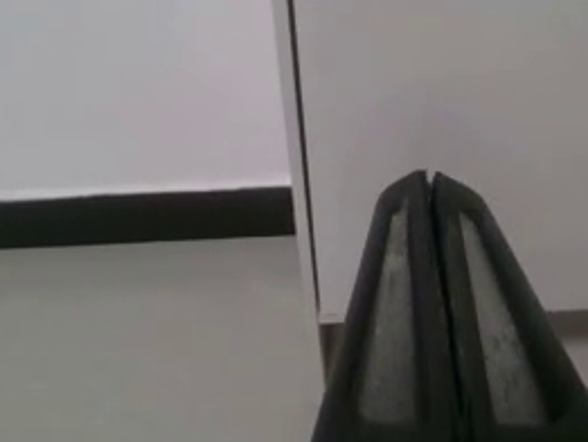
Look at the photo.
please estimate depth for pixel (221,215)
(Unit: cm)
Approximately 77.0 cm
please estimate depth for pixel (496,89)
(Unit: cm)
Approximately 42.1 cm
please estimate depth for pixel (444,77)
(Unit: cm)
Approximately 41.6 cm
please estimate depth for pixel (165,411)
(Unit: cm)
Approximately 65.9 cm
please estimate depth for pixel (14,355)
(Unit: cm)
Approximately 71.2 cm
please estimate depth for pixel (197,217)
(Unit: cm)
Approximately 77.2 cm
